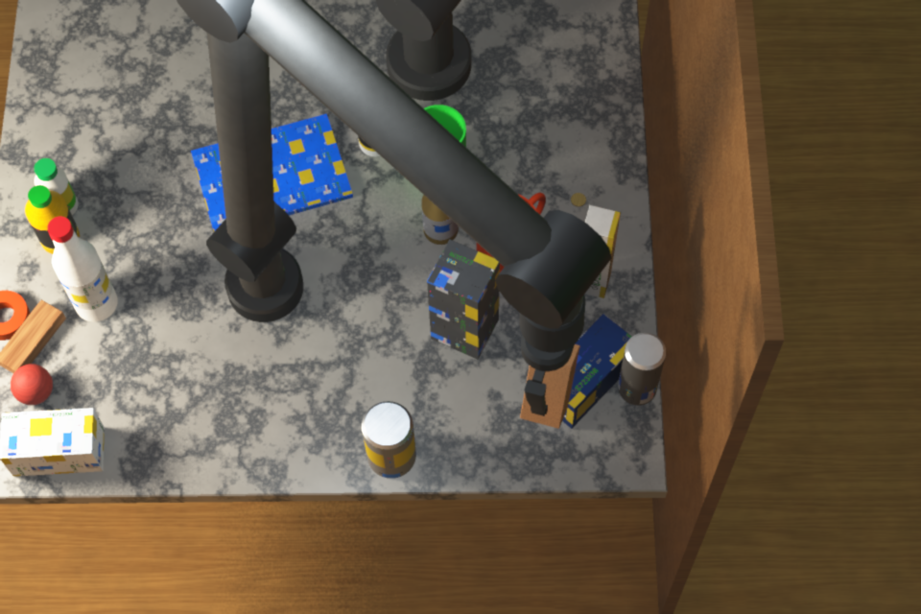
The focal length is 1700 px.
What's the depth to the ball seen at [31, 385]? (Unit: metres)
2.28 metres.

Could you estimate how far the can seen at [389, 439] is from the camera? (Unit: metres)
It's roughly 2.16 metres from the lens.

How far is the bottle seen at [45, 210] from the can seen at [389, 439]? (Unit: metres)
My estimate is 0.59 metres.

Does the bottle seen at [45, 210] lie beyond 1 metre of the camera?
yes

